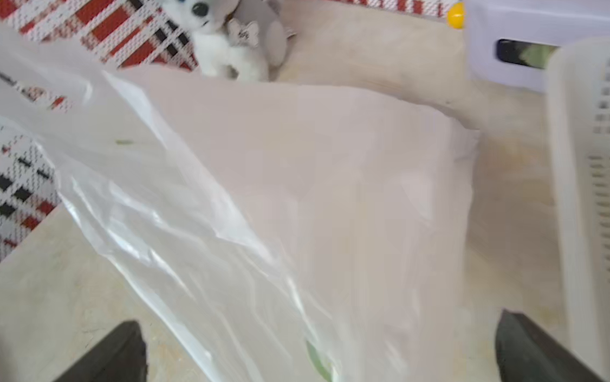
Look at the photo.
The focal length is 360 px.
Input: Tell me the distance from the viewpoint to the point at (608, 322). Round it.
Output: It's about 0.29 m away.
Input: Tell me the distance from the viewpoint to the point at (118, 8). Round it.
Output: It's about 0.60 m away.
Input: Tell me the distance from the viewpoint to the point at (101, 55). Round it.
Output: It's about 0.62 m away.
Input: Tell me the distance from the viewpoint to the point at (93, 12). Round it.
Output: It's about 0.58 m away.
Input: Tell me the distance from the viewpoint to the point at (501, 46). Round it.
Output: It's about 0.38 m away.
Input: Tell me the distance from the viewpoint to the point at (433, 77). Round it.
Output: It's about 0.48 m away.
